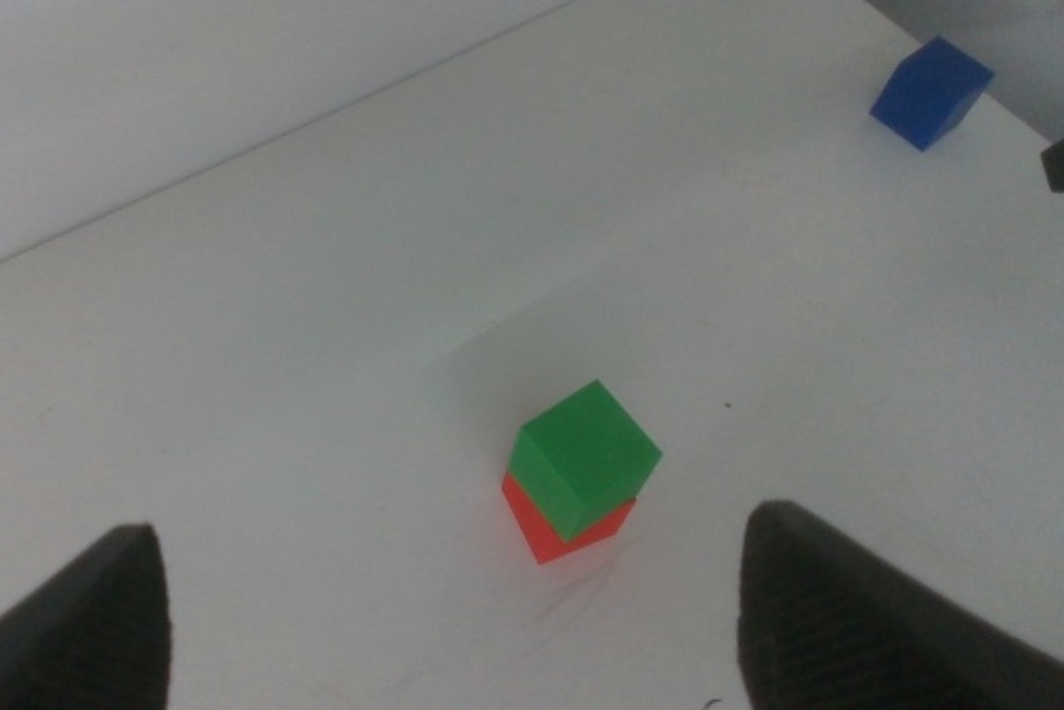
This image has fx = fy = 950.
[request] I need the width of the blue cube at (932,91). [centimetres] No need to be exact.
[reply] Close to 6 centimetres.
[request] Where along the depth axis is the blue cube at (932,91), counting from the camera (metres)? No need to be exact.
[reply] It's about 0.70 metres away.
